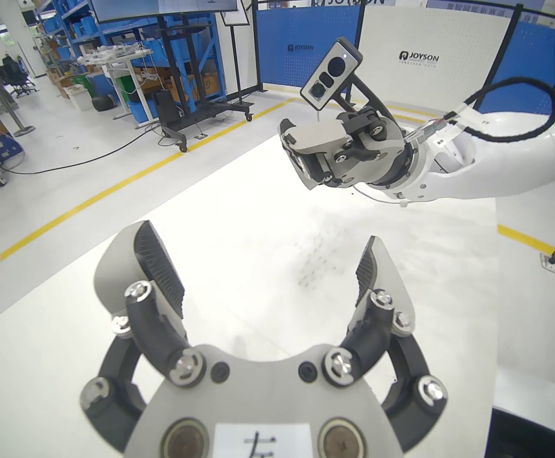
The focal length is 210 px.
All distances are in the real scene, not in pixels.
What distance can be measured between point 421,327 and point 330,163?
0.828 feet

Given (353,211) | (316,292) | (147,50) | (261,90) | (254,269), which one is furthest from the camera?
(261,90)

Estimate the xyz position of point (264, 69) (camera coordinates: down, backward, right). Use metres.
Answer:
(-2.407, -3.028, -0.078)

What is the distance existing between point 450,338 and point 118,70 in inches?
154.38

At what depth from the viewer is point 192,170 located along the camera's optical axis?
1760 mm

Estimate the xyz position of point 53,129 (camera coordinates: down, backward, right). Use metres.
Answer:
(-1.433, -2.729, -3.121)

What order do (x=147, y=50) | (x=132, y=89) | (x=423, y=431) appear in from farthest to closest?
(x=132, y=89)
(x=147, y=50)
(x=423, y=431)

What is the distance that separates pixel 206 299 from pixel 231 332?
0.061 meters

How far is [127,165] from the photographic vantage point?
1.876m

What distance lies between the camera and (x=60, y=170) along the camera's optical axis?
6.210ft

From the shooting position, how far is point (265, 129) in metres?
2.259

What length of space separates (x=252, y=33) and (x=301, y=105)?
1226 millimetres

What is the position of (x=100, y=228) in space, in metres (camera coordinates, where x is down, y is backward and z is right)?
(-0.007, -1.339, -1.130)

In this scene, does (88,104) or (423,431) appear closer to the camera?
(423,431)

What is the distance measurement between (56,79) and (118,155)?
477.0cm

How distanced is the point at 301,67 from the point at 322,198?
316.2cm

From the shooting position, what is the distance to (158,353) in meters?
0.062

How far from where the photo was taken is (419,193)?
0.874 ft

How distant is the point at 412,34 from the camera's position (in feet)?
6.361

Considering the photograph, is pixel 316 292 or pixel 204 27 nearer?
pixel 316 292

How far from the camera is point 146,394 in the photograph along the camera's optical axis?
0.222 m

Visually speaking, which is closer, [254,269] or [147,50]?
[254,269]

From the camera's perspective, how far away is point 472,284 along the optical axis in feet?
0.986
